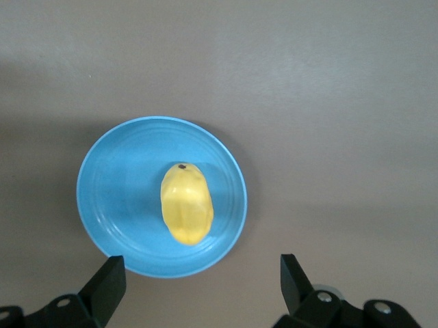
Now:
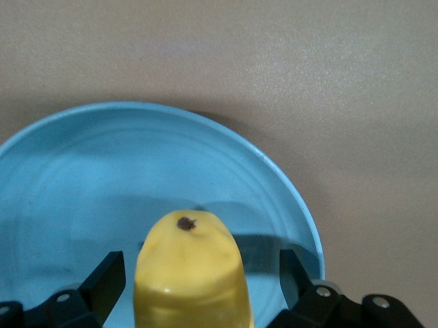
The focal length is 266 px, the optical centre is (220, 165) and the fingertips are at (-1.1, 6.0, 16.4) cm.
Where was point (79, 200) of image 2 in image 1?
[130, 164]
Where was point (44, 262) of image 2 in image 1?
[111, 196]
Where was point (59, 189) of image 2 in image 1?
[120, 159]
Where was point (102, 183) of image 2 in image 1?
[142, 155]
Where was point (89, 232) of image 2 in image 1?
[134, 180]
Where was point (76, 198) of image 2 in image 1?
[128, 163]
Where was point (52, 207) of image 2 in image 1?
[117, 167]
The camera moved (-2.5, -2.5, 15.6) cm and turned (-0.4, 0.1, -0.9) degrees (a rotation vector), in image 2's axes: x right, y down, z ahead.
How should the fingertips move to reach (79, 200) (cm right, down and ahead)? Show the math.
Match in image 1: (130, 164)
Lens distortion: small
Without the rotation = (130, 164) rotated by (0.4, -0.1, 0.9) degrees = (130, 161)
Disparity in x = 130 - 79 = 51 px
Pixels from centre = 130 - 220 = -90 px
Depth = (focal length × move right - pixels from centre × move ahead) / disparity = (266 × (-2.5) - (-90) × 15.6) / 51 = (-665 - (-1404)) / 51 = 739 / 51 = 14.5 cm
Right of the camera = (x - centre x) × depth / focal length = (79 - 220) × 14.5 / 266 = -7.7 cm
Down from the camera = (y - centre y) × depth / focal length = (200 - 165) × 14.5 / 266 = 1.9 cm
Offset = (right, down, depth) - fingertips = (-7.7, 1.9, 14.5) - (-1.1, 6.0, 16.4) = (-6.6, -4.1, -1.9) cm
Between the fingers? no
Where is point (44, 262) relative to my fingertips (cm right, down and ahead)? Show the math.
Match in image 1: (111, 196)
Lens distortion: small
Without the rotation = (111, 196) rotated by (0.4, -0.1, 0.9) degrees = (110, 192)
Disparity in y = 192 - 262 = -70 px
Pixels from centre = 192 - 165 = 27 px
Depth = (focal length × move down - pixels from centre × move ahead) / disparity = (266 × (-2.5) - 27 × 15.6) / (-70) = (-665 - 421.2) / (-70) = -1086.2 / (-70) = 15.5 cm
Right of the camera ≈ -10.4 cm
Down from the camera ≈ 5.8 cm
Offset = (right, down, depth) - fingertips = (-10.4, 5.8, 15.5) - (-1.1, 6.0, 16.4) = (-9.3, -0.2, -0.9) cm
Between the fingers? no
